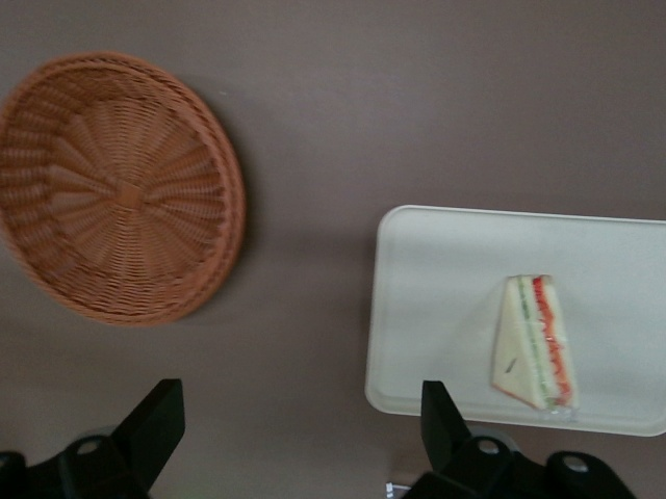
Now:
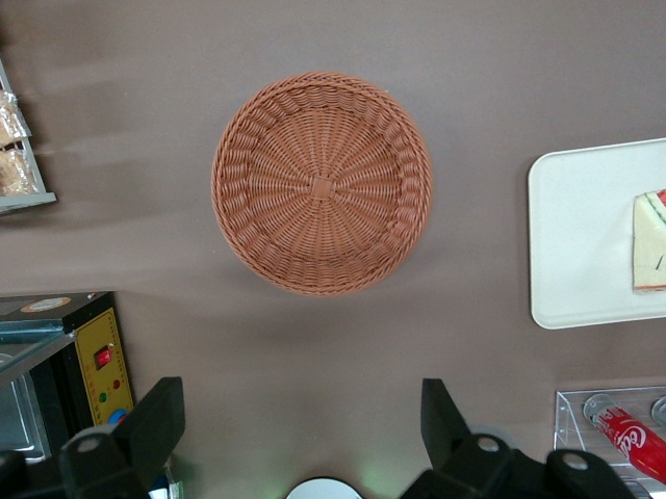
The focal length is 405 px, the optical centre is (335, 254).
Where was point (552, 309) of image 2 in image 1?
[391, 388]
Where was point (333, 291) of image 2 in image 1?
[120, 321]
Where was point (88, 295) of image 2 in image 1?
out of view
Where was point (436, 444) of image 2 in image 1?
on the gripper
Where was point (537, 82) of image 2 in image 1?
[405, 116]
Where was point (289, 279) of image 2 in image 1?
[75, 297]
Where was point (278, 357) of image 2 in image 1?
[76, 378]
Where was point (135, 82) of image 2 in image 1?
out of view
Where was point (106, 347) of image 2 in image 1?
out of view
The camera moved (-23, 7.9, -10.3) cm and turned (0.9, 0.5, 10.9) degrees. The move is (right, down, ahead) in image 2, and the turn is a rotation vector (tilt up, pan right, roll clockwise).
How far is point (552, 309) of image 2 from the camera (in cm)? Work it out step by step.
Same point in image 1: (391, 388)
Lens distortion: small
With the camera's turn undone = (391, 388) rotated by (-0.9, -0.5, -10.9) degrees = (413, 382)
Shift in x = 413 − 552 = -139 px
Pixels from centre = 413 − 335 = 78 px
Depth = (focal length × move right − pixels from centre × move ahead) / shift = (405 × (-23) − 78 × (-10.3)) / (-139) = (-9315 − (-803.4)) / (-139) = -8511.6 / (-139) = 61.2 cm
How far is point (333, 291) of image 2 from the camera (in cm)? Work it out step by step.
Same point in image 1: (120, 321)
Lens distortion: small
With the camera's turn undone = (120, 321) rotated by (-0.9, -0.5, -10.9) degrees = (132, 368)
Shift in x = 132 − 333 = -201 px
Pixels from centre = 132 − 335 = -203 px
Depth = (focal length × move right − pixels from centre × move ahead) / shift = (405 × (-23) − (-203) × (-10.3)) / (-201) = (-9315 − 2090.9) / (-201) = -11405.9 / (-201) = 56.7 cm
